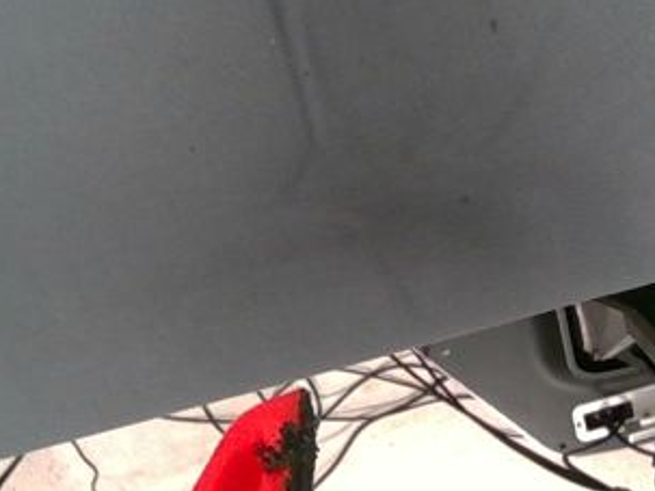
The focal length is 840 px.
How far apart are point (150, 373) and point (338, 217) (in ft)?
0.227

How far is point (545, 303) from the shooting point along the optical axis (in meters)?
0.231

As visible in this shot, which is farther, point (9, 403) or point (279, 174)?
point (9, 403)

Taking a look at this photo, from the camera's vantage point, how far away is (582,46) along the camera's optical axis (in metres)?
0.196

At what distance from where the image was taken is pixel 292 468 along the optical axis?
3.28 inches

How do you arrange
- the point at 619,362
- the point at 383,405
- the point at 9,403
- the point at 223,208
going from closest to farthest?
the point at 223,208, the point at 9,403, the point at 619,362, the point at 383,405

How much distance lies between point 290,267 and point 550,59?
0.276 ft

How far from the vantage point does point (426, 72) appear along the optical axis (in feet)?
0.650

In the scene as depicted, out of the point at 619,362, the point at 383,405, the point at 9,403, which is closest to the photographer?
the point at 9,403

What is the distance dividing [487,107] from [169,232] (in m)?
0.085

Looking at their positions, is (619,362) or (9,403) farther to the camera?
(619,362)

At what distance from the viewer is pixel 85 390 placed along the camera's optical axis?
0.239 meters

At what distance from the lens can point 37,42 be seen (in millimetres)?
193

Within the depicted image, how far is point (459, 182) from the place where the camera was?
0.697ft

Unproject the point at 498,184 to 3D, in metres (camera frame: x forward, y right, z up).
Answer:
(0.213, 0.044, 0.016)

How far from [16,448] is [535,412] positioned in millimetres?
815

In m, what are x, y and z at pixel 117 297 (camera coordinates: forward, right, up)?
(0.225, -0.054, -0.013)

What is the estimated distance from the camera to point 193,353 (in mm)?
234

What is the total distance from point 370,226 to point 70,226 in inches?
2.94

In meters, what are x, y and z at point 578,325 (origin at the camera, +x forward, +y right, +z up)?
(0.910, 0.277, -0.089)

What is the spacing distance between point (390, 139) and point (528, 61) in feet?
0.126

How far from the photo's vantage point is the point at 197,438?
1.400 metres

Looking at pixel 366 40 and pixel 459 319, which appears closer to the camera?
pixel 366 40
